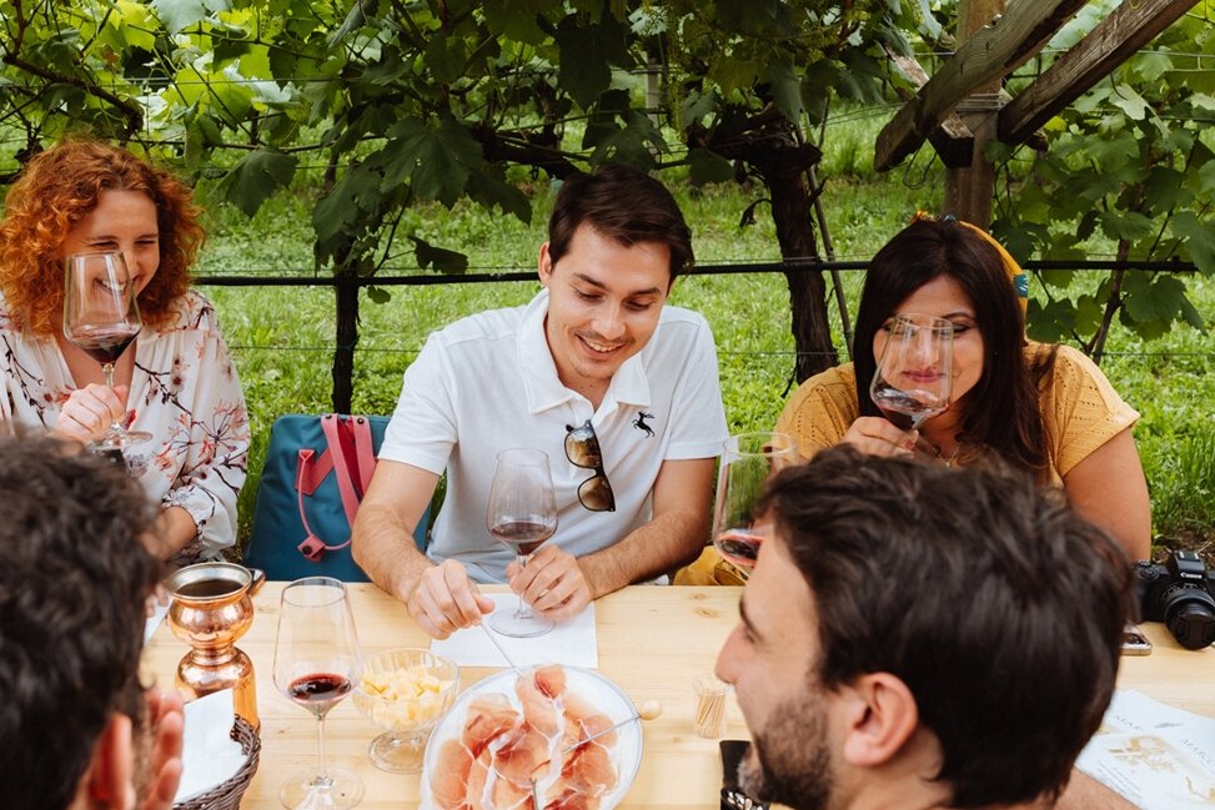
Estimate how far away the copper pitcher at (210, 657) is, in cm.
179.2
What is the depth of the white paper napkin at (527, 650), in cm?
208.4
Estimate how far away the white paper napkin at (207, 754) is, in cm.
165.6
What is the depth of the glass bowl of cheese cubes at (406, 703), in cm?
173.9
